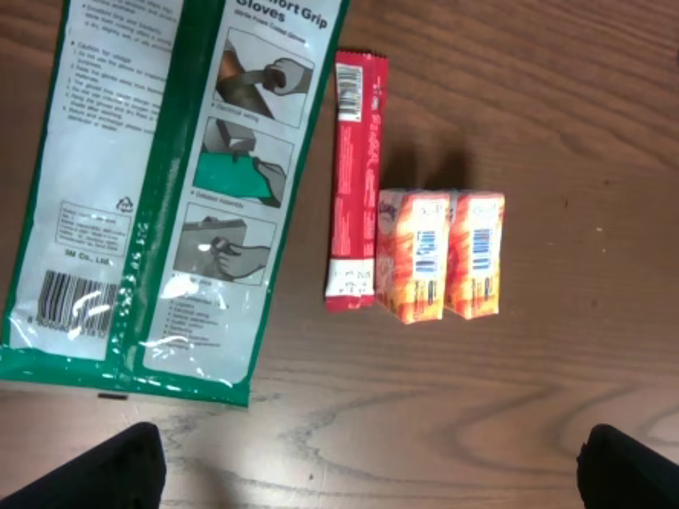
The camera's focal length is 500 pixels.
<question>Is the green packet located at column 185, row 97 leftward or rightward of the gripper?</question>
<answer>left</answer>
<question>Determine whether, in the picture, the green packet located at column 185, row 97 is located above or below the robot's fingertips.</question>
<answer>above</answer>
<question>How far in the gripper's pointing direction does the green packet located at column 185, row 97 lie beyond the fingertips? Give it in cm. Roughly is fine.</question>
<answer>roughly 20 centimetres</answer>
